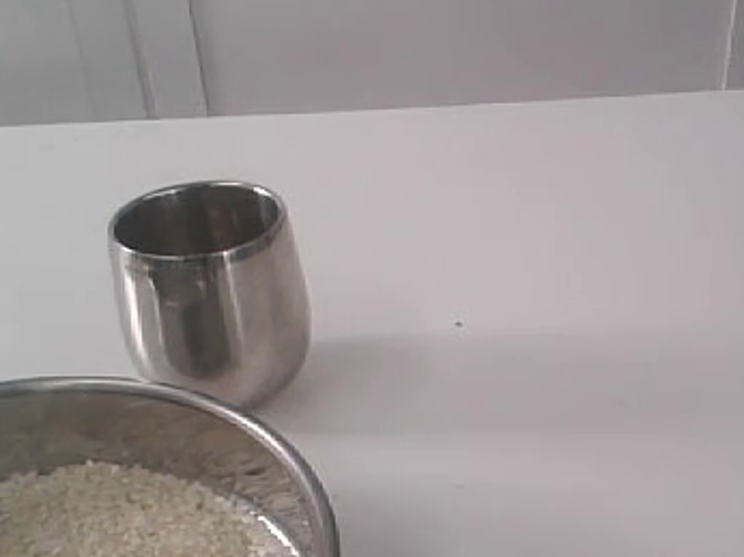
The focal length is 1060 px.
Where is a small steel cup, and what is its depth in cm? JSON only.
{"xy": [213, 284], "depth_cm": 39.2}
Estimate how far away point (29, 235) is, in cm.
58.7
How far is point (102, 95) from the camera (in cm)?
115.1
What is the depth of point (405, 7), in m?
1.08
